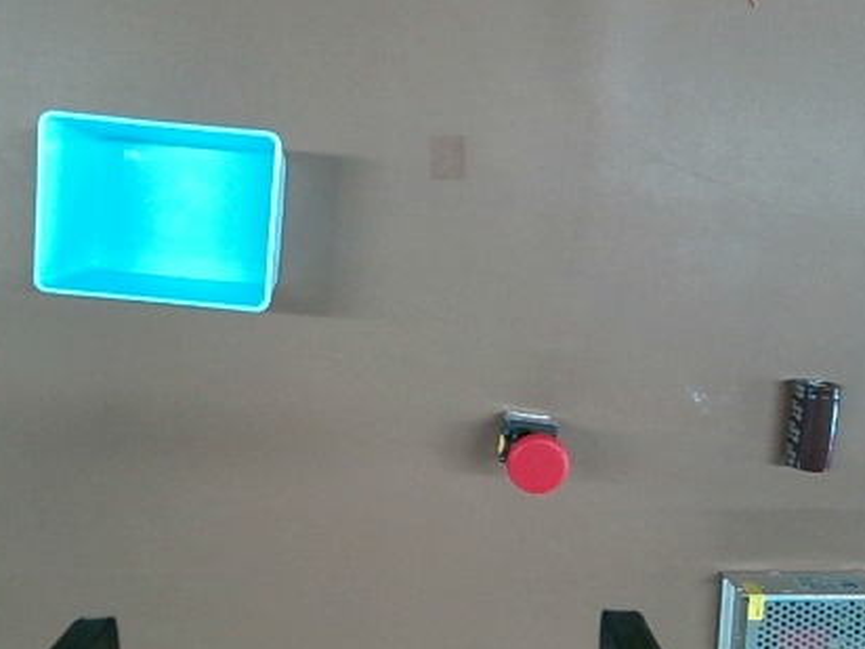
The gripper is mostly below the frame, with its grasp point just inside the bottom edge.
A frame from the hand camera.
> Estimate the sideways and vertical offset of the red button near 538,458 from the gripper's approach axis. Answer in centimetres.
8.6 centimetres to the right / 5.1 centimetres down.
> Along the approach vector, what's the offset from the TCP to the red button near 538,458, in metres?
0.342 metres.
